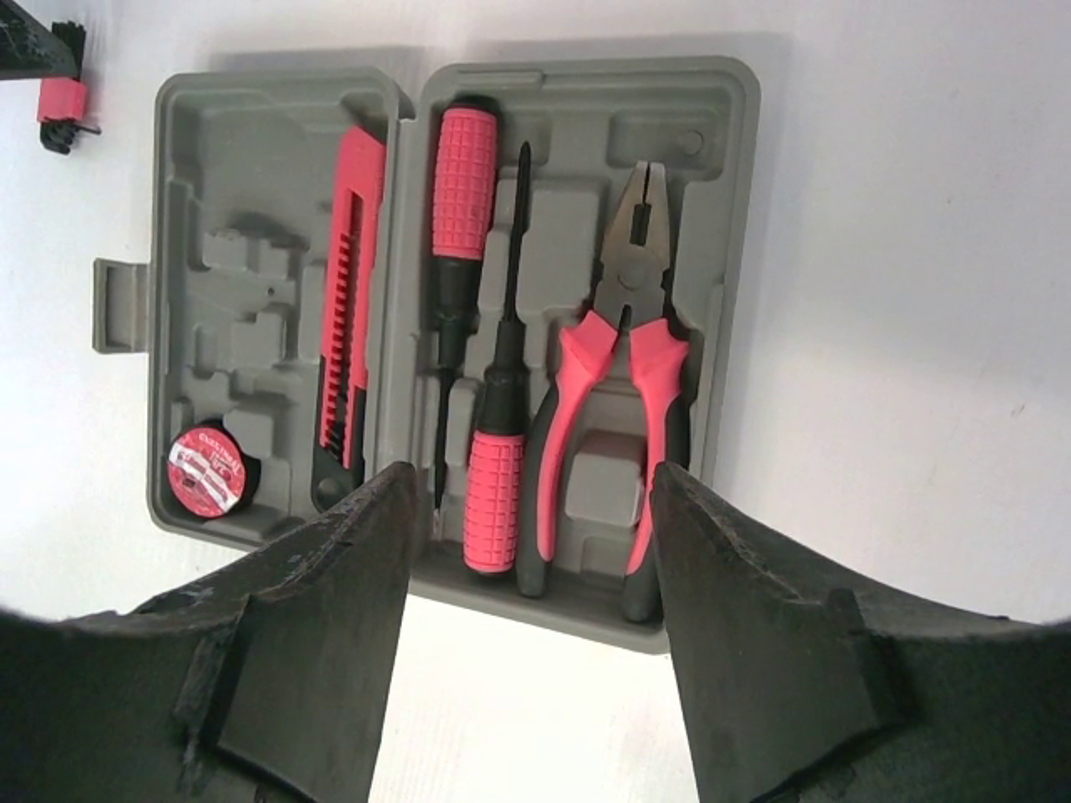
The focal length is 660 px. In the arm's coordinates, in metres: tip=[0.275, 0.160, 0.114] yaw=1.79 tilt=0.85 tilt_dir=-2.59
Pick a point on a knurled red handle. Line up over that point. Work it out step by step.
Knurled red handle: pixel (492, 494)
Where the gripper would land: (625, 422)
Gap right in the picture ≈ -0.046 m
Gap up in the picture ≈ -0.028 m
Picture right, in the arm's axes = (cos(yaw), sin(yaw)) = (cos(1.79), sin(1.79)) = (-0.217, 0.976)
Picture up, in the arm's axes = (-sin(yaw), cos(yaw)) = (-0.976, -0.217)
Move = gap right · picture right + gap up · picture up = -0.046 · (-0.217, 0.976) + (-0.028) · (-0.976, -0.217) = (0.037, -0.039) m
Goal = tip + move = (0.275, 0.160) + (0.037, -0.039) = (0.312, 0.121) m
Distance to move = √(0.037² + (-0.039)²) = 0.054 m
Already lined up (within 0.02 m)? 0.054 ≥ 0.02, so no
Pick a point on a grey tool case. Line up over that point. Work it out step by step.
Grey tool case: pixel (225, 313)
Where the gripper would land: (625, 422)
Gap right in the picture ≈ -0.184 m
Gap up in the picture ≈ 0.041 m
Picture right, in the arm's axes = (cos(yaw), sin(yaw)) = (cos(1.79), sin(1.79)) = (-0.217, 0.976)
Picture up, in the arm's axes = (-sin(yaw), cos(yaw)) = (-0.976, -0.217)
Move = gap right · picture right + gap up · picture up = -0.184 · (-0.217, 0.976) + 0.041 · (-0.976, -0.217) = (0.000, -0.188) m
Goal = tip + move = (0.275, 0.160) + (0.000, -0.188) = (0.275, -0.028) m
Distance to move = √(0.000² + (-0.188)²) = 0.188 m
Already lined up (within 0.02 m)? 0.188 ≥ 0.02, so no
